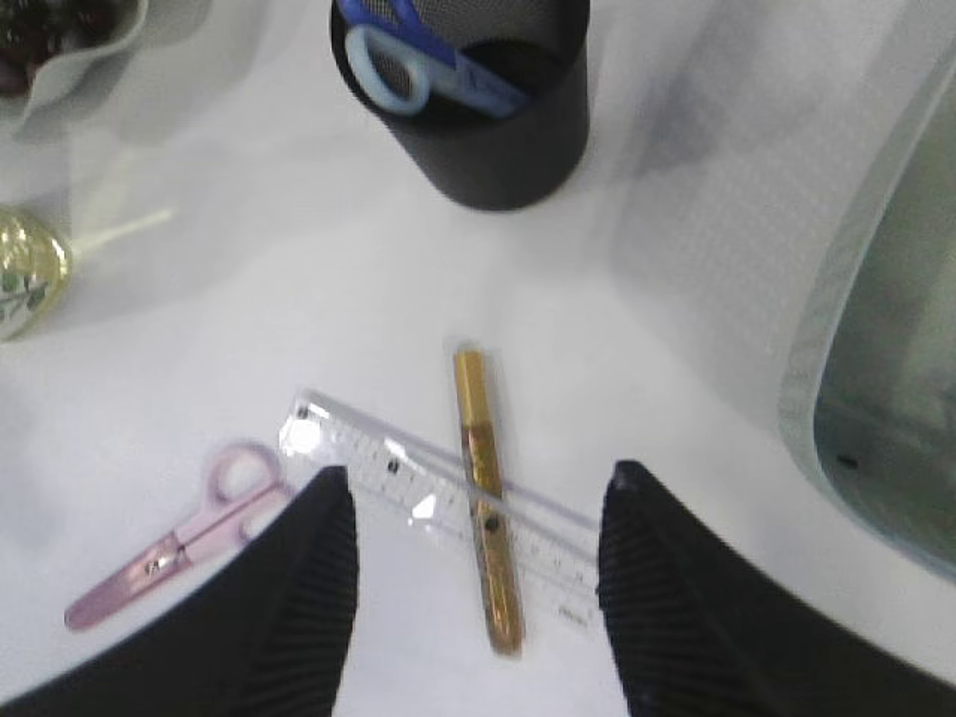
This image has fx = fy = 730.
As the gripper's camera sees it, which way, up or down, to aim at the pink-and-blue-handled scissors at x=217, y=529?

down

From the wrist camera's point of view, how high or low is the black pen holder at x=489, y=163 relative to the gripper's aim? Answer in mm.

up by 21

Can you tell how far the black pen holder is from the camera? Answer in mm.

253

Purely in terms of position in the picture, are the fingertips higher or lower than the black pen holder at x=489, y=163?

Lower.

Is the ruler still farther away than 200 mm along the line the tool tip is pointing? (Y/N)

N.

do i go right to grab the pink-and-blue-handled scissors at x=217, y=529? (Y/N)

N.

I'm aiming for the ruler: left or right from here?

left

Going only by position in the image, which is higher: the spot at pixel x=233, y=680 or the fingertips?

The fingertips.

